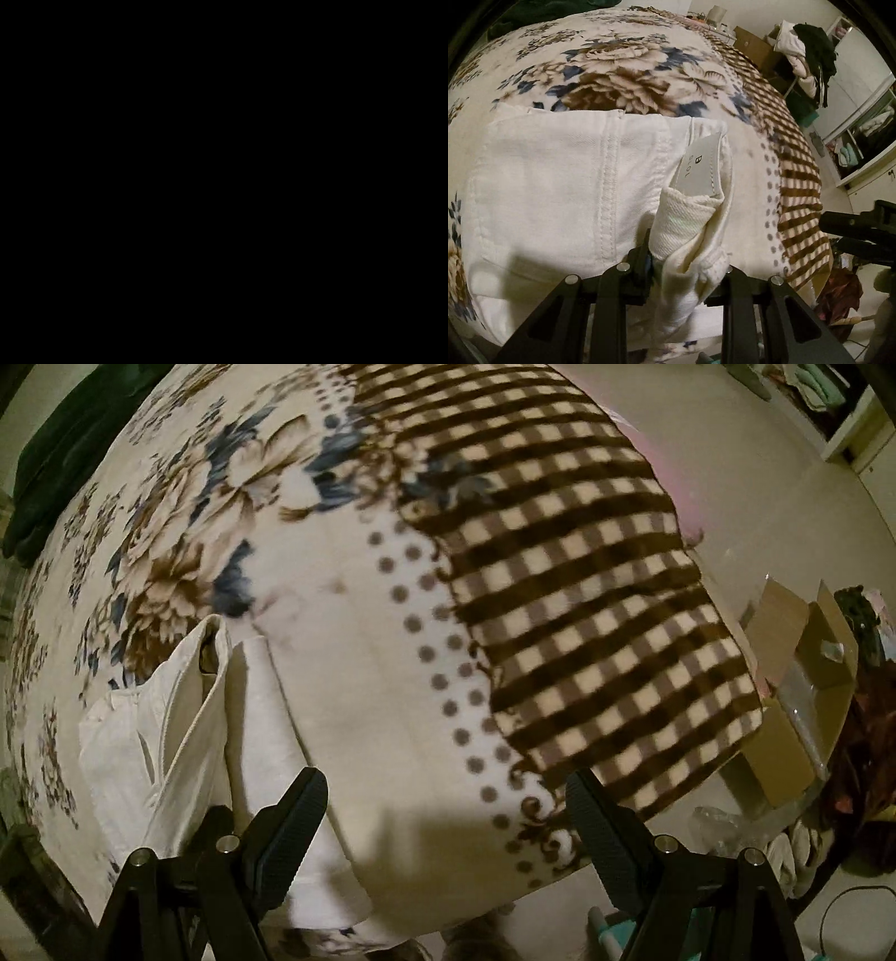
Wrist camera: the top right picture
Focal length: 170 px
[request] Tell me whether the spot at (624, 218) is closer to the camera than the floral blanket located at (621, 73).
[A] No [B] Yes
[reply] B
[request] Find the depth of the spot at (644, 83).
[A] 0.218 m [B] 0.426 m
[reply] A
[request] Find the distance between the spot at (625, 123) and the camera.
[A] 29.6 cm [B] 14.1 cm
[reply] B
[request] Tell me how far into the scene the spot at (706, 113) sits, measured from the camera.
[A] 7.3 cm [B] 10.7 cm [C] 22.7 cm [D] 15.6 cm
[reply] C
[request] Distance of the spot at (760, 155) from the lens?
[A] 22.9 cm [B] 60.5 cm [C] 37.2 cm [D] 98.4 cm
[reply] A
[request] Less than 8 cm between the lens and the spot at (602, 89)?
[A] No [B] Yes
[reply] A
